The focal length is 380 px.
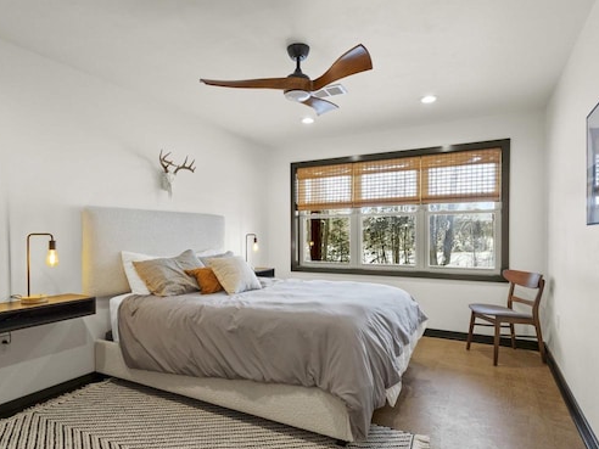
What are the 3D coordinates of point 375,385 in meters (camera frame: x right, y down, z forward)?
(0.43, 0.92, 2.16)

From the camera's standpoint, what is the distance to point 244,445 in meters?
2.16

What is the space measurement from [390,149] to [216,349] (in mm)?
3467

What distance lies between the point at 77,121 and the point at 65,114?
4.0 inches

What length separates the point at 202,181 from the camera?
4.41m

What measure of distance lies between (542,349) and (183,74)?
407 cm

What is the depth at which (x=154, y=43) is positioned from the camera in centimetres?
272

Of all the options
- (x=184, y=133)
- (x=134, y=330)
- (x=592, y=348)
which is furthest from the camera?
(x=184, y=133)

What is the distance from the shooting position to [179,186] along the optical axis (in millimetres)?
4070

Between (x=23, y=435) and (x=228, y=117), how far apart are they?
3.36 meters

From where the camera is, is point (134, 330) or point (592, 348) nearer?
point (592, 348)

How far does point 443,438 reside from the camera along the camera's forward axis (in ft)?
7.44

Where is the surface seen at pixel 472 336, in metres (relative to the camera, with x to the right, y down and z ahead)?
(1.96, 1.27, 4.31)

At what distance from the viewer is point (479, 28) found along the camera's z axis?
2574 mm

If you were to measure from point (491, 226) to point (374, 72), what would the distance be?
2412 mm

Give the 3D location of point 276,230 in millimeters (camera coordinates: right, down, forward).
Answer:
(-337, 95, 5640)

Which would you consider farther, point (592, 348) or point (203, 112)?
point (203, 112)

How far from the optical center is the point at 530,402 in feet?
9.05

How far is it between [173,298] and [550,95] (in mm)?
3944

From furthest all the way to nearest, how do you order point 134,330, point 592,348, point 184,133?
1. point 184,133
2. point 134,330
3. point 592,348

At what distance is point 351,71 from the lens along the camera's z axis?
2.42 metres

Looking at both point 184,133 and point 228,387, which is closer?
point 228,387

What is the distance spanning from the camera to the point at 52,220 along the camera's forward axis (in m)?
2.89
